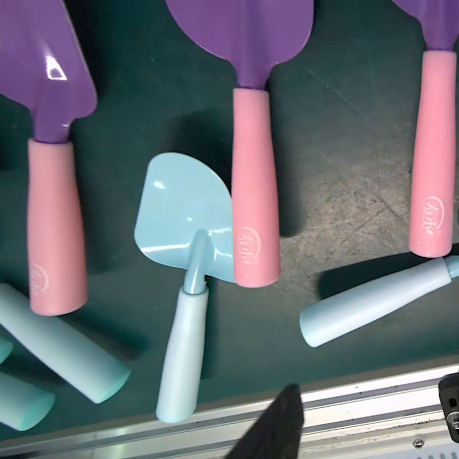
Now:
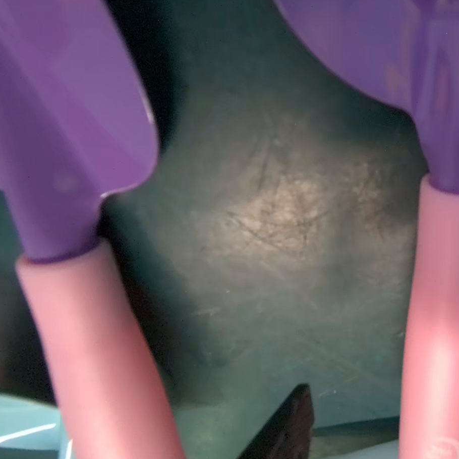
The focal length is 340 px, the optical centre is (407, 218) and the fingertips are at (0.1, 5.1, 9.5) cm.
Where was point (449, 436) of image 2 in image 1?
[437, 196]
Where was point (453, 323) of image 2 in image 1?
[438, 116]
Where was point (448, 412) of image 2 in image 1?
[436, 179]
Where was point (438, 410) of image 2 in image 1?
[431, 178]
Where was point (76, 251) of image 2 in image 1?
[258, 87]
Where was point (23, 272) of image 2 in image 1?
[235, 91]
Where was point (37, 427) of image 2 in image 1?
[179, 245]
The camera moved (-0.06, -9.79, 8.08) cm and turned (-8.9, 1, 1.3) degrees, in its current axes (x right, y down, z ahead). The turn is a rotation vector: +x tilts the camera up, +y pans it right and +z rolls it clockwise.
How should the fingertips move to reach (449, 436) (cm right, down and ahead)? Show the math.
Same point in image 1: (437, 196)
Lens distortion: small
Corrected for the turn = (437, 196) rotated by (8.9, -1, -1.3) degrees = (431, 141)
Disparity in y = 141 - 436 = -295 px
Pixels from centre = 141 - 218 = -77 px
Depth = (focal length * move down - pixels from centre * move ahead) / disparity = (340 * (-9.79) - (-77) * 8.08) / (-295) = (-3328.6 - (-622.16)) / (-295) = -2706.44 / (-295) = 9.2 cm
Right of the camera: about 1.1 cm
Down from the camera: about 5.5 cm
Offset = (right, down, depth) - fingertips = (1.1, 5.5, 9.2) - (0.1, 5.1, 9.5) = (1.0, 0.4, -0.3) cm
Would closing now pinch that exact spot? yes
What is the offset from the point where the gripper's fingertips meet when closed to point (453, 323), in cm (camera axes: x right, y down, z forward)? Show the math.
Same point in image 1: (438, 116)
Lens distortion: small, but non-square pixels can throw off triangulation
Depth by eye: about 8.3 cm
Right of the camera: about 1.1 cm
Down from the camera: about 2.4 cm
Offset = (right, down, depth) - fingertips = (1.1, 2.4, 8.3) - (0.1, 5.1, 9.5) = (1.0, -2.7, -1.2) cm
Would closing now pinch that exact spot? no
